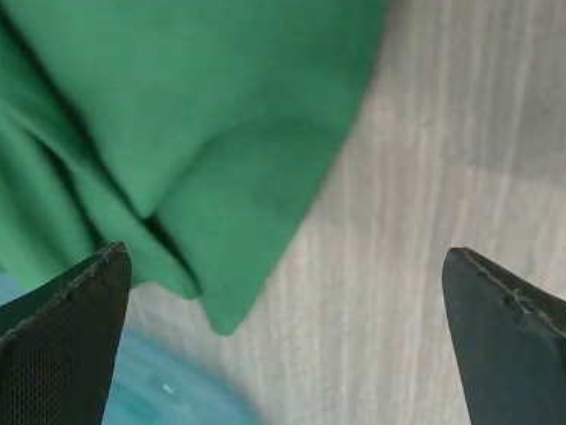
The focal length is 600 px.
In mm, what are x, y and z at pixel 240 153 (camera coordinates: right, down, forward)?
(-15, -21, 218)

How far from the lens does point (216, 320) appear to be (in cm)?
29.4

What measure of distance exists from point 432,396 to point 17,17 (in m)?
0.229

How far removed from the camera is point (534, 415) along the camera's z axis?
0.316ft

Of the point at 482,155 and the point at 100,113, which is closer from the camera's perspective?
the point at 482,155

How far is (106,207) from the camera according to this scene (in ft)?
0.917

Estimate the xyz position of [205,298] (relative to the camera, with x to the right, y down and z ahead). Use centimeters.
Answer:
(-3.6, 4.1, 28.9)

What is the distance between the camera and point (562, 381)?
0.086m

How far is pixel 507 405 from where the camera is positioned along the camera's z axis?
108 millimetres

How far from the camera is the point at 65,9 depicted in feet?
0.742

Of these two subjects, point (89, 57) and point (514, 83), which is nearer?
point (514, 83)

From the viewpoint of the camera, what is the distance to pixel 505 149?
0.529 feet

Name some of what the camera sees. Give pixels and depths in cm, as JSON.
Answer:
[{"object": "green t-shirt", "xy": [152, 9], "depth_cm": 20.1}]

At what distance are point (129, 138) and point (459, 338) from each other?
0.536 feet

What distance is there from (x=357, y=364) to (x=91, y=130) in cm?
15.3

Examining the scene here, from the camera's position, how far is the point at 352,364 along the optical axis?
0.262 meters

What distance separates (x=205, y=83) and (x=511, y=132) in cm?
10.4

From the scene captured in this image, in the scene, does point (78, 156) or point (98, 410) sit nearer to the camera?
point (98, 410)
